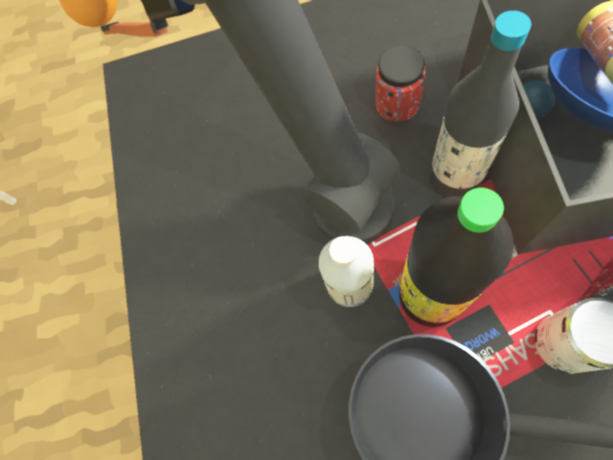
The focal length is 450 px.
Question: What depth would a depth sensor at the camera report for the bottle at x=347, y=270?
Answer: 51.8cm

Question: What depth would a depth sensor at the camera report for the can at x=578, y=336?
Answer: 48.5cm

Question: What depth would a depth sensor at the camera report for the surface at x=98, y=165?
Answer: 180.1cm

Question: What depth would a depth sensor at the camera report for the surface at x=304, y=122?
Answer: 46.1cm

Question: What depth would a depth sensor at the camera report for the surface at x=602, y=162?
Answer: 65.9cm

Question: What depth would a depth sensor at the camera report for the surface at x=436, y=283?
Answer: 41.5cm

